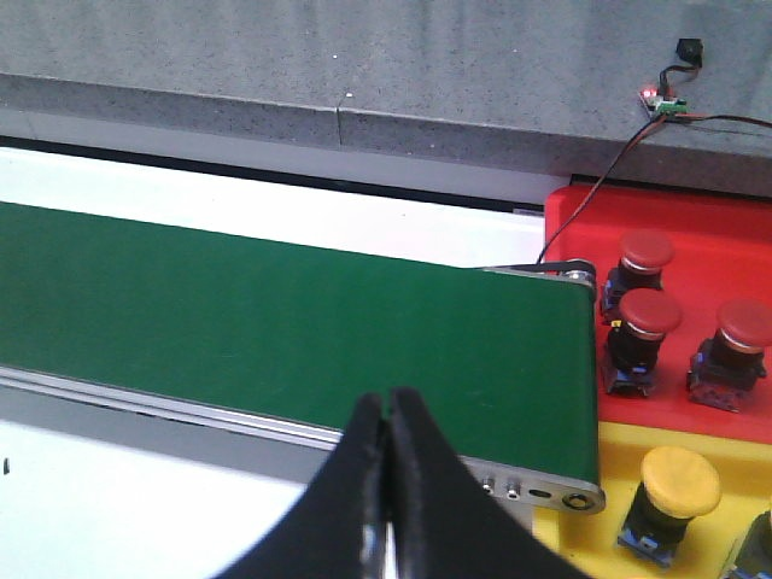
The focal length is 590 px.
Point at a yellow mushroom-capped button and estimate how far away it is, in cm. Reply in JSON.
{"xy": [682, 483], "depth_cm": 29.9}
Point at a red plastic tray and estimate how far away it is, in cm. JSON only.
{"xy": [719, 234], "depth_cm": 54.1}
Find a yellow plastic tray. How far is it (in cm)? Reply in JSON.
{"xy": [585, 539], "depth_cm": 35.5}
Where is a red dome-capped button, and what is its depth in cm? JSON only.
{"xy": [647, 308], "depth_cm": 38.6}
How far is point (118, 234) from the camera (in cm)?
46.3
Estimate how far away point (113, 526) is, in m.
0.368
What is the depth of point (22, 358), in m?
0.376
